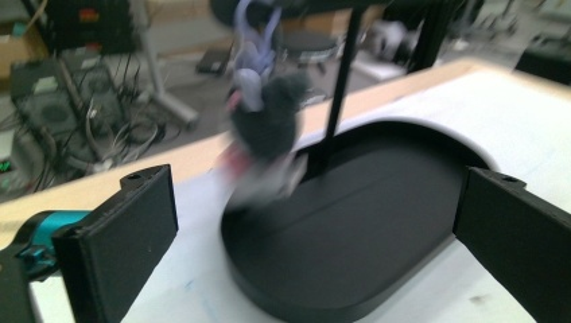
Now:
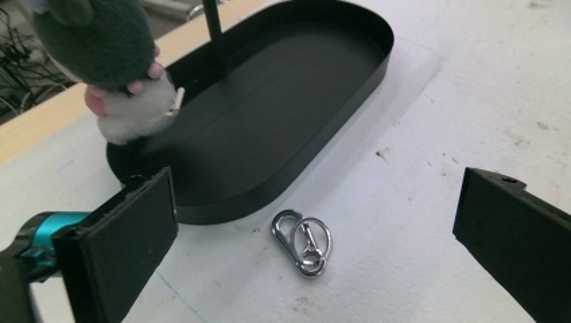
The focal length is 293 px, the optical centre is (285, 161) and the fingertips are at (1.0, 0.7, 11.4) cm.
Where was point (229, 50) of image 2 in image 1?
[335, 149]
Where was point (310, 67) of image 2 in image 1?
[406, 184]
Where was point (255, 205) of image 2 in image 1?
[342, 319]
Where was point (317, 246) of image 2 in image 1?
out of view
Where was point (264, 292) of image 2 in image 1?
out of view
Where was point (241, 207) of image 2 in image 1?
[330, 319]
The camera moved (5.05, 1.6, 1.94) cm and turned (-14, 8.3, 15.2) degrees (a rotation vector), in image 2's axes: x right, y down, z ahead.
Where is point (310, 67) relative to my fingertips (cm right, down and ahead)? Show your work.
Same point in image 1: (406, 184)
Lens distortion: small
Corrected for the turn = (406, 184) rotated by (14, -8.3, -15.2) degrees = (354, 87)
Shift in x = 354 − 310 = 44 px
Pixels from centre = 354 − 285 = 69 px
Depth = (focal length × move right − pixels from centre × move ahead) / shift = (293 × 5.05 − 69 × 1.94) / 44 = (1479.65 − 133.86) / 44 = 1345.79 / 44 = 30.6 cm
Right of the camera = (x − centre x) × depth / focal length = (310 − 285) × 30.6 / 293 = 2.6 cm
Down from the camera = (y − centre y) × depth / focal length = (67 − 161) × 30.6 / 293 = -9.8 cm
Offset = (right, down, depth) − fingertips = (2.6, -9.8, 30.6) − (1.0, 0.7, 11.4) = (1.6, -10.5, 19.2) cm
Would closing now pinch that exact spot? no
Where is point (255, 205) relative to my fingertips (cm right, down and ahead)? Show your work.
Same point in image 1: (342, 319)
Lens distortion: small
Corrected for the turn = (342, 319) rotated by (14, -8.3, -15.2) degrees = (322, 222)
Shift in x = 322 − 255 = 67 px
Pixels from centre = 322 − 285 = 37 px
Depth = (focal length × move right − pixels from centre × move ahead) / shift = (293 × 5.05 − 37 × 1.94) / 67 = (1479.65 − 71.78) / 67 = 1407.87 / 67 = 21.0 cm
Right of the camera = (x − centre x) × depth / focal length = (255 − 285) × 21.0 / 293 = -2.2 cm
Down from the camera = (y − centre y) × depth / focal length = (205 − 161) × 21.0 / 293 = 3.2 cm
Offset = (right, down, depth) − fingertips = (-2.2, 3.2, 21.0) − (1.0, 0.7, 11.4) = (-3.2, 2.5, 9.6) cm
Would closing now pinch that exact spot? no
